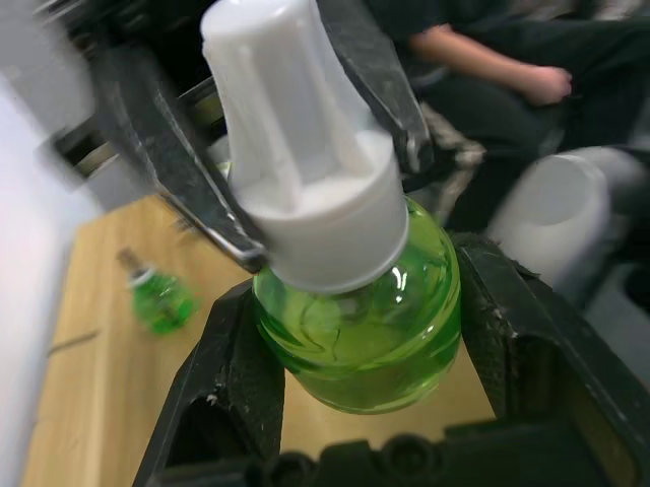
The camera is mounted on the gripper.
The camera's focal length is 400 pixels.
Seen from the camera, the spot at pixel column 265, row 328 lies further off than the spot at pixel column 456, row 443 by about 0.020 meters.
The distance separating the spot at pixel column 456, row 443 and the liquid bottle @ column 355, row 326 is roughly 0.024 meters.
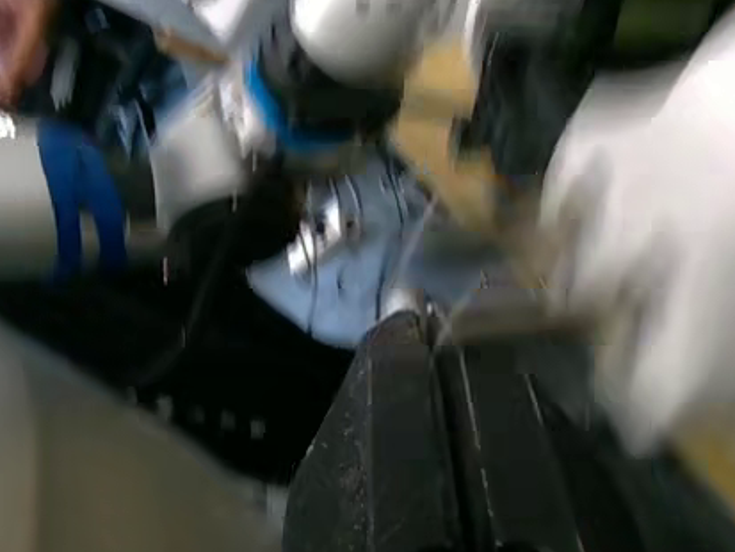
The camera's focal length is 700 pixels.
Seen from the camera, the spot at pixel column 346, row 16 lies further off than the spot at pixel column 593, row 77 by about 0.099 meters.
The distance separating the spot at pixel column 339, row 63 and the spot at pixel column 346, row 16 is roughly 0.019 meters.
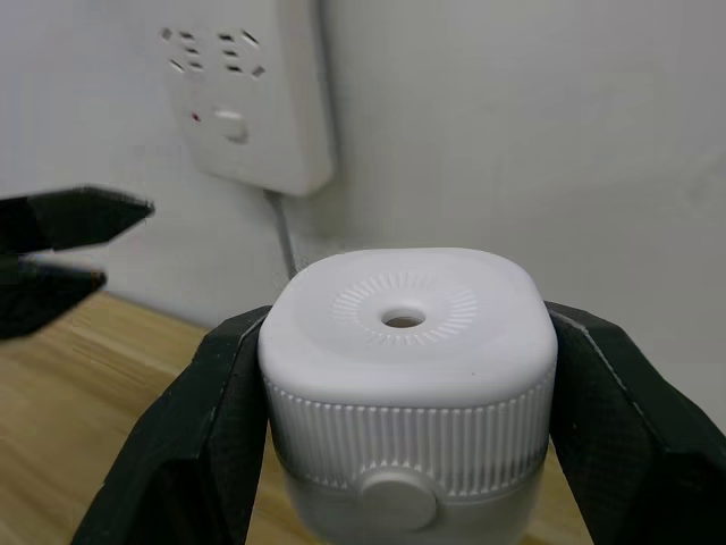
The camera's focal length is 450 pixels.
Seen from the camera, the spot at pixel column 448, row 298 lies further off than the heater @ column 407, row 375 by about 0.023 meters.
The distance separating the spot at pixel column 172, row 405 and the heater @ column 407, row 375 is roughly 0.035 meters.
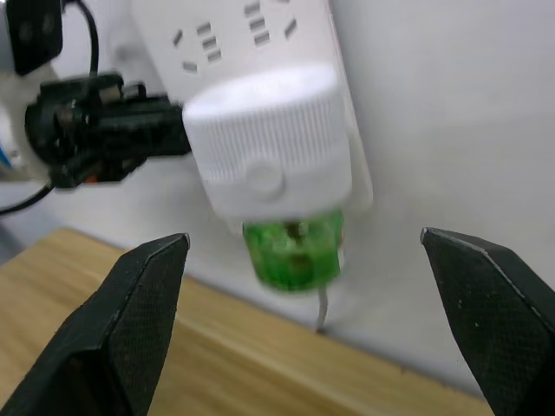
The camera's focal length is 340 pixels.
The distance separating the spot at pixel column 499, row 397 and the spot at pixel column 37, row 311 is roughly 0.532 meters.
